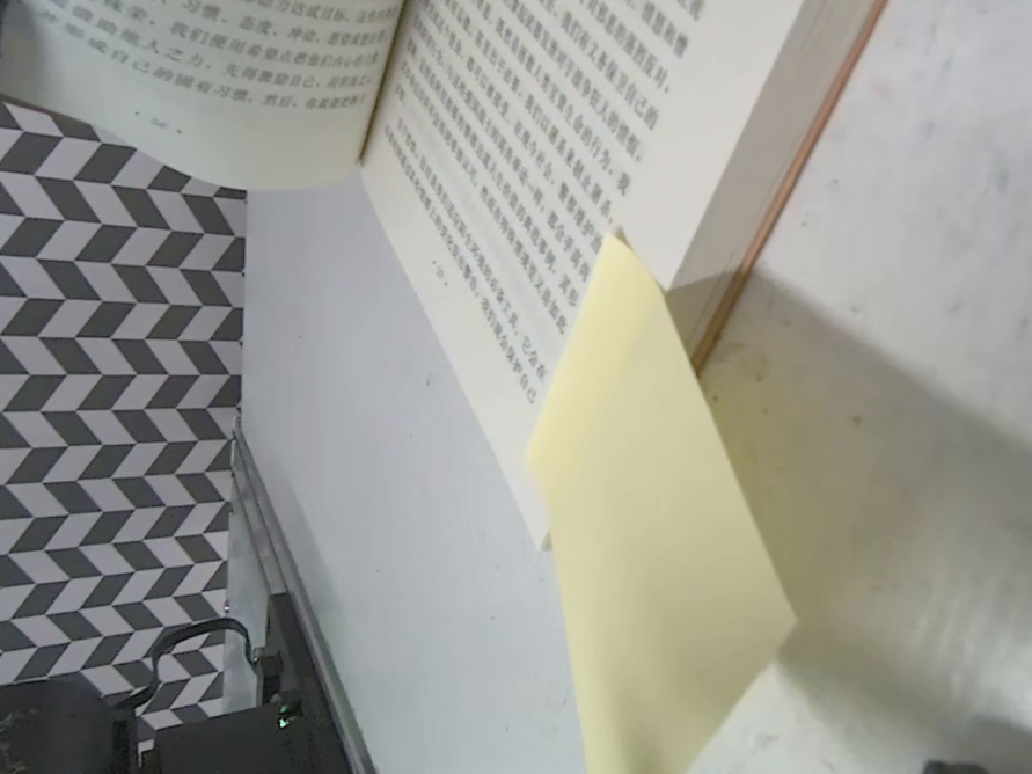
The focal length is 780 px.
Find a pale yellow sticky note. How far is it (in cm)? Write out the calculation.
Location: (678, 610)
Edge pixels: (603, 246), (701, 749)
Apparent size = sqrt((701 - 603)^2 + (749 - 246)^2) = 512 px
True size ≈ 7.5 cm
Depth = focal length * true size / apparent size = 780 * 7.5 / 512 = 11.4 cm
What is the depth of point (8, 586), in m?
0.577
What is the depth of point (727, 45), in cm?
11.1
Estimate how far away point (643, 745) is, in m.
0.117
